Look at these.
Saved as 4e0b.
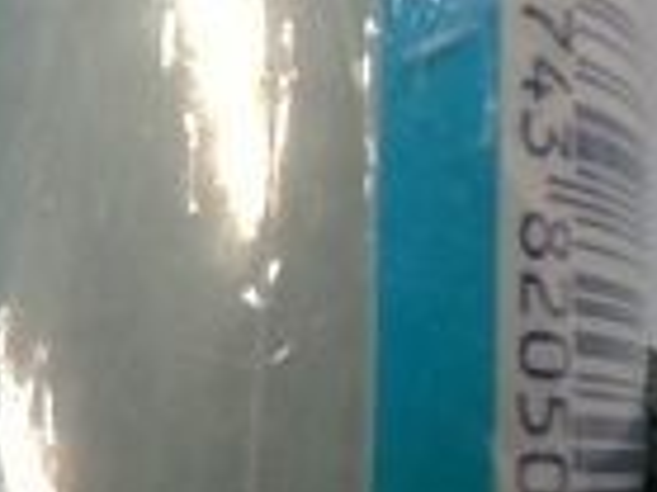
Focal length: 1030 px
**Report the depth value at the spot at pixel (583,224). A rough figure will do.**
Its depth is about 3 inches.

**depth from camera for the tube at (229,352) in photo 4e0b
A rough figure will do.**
It's roughly 2 inches from the lens.

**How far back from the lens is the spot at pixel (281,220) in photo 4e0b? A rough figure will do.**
Close to 2 inches.

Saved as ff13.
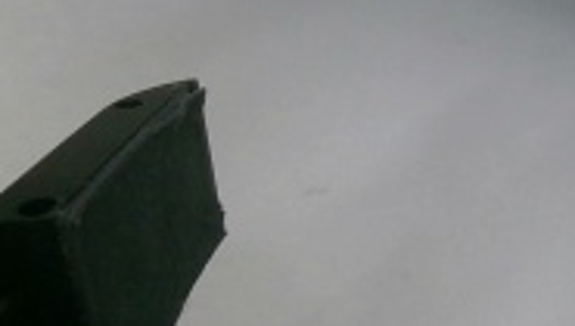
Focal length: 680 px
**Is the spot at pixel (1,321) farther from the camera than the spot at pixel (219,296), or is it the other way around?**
The farther one is the spot at pixel (219,296).

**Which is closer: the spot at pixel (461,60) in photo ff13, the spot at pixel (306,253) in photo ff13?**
The spot at pixel (306,253) in photo ff13 sits closer.

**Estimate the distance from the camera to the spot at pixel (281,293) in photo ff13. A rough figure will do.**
The spot at pixel (281,293) in photo ff13 sits about 6 inches away.

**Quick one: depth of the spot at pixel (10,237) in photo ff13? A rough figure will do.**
Around 3 inches.

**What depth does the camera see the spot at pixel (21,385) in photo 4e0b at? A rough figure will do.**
About 2 inches from the camera.

